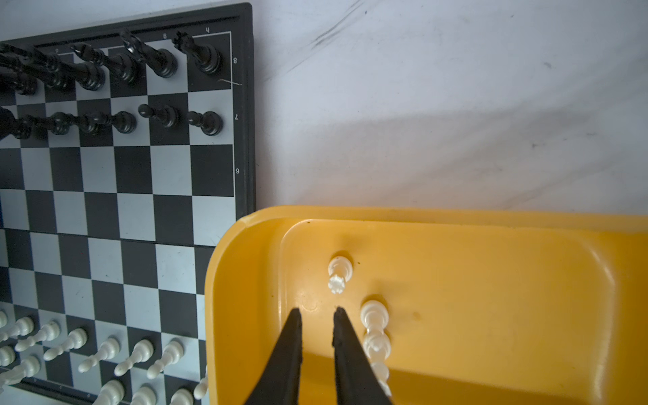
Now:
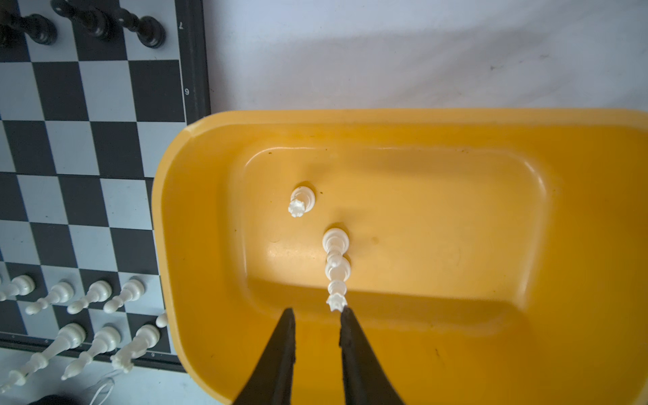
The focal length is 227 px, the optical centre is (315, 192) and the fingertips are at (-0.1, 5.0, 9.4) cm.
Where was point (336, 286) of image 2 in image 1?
[378, 367]
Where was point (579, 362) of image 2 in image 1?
out of view
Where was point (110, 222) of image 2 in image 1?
[159, 284]
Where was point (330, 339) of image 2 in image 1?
out of view
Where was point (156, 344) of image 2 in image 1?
out of view
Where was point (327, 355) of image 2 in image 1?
out of view
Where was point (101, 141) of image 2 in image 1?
[160, 212]
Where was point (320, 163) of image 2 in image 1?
[358, 234]
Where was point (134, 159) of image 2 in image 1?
[187, 228]
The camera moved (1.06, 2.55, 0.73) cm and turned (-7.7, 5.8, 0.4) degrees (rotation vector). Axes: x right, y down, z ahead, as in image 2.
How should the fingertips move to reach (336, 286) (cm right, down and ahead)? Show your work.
Same point in image 1: (378, 367)
Lens distortion: small
With the camera's turn undone = (378, 367) rotated by (7.7, -5.8, -0.4) degrees = (351, 319)
Shift in y = 319 - 286 = 33 px
Pixels from centre = 319 - 192 = 127 px
Depth = (focal length * move down - pixels from centre * move ahead) / shift = (227 * 2.55 - 127 * 0.73) / 33 = (578.85 - 92.71) / 33 = 486.14 / 33 = 14.7 cm
Right of the camera ≈ 1.3 cm
Down from the camera ≈ 5.7 cm
Offset = (right, down, depth) - fingertips = (1.3, 5.7, 14.7) - (-0.1, 5.0, 9.4) = (1.4, 0.7, 5.3) cm
Would the fingertips close on that exact spot? no
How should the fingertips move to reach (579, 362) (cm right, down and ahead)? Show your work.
Same point in image 1: out of view, so can't triangulate
Depth by eye ≈ 13.1 cm
Right of the camera ≈ 15.3 cm
Down from the camera ≈ 9.2 cm
Offset = (right, down, depth) - fingertips = (15.3, 9.2, 13.1) - (-0.1, 5.0, 9.4) = (15.4, 4.2, 3.7) cm
Would the fingertips close on that exact spot? no
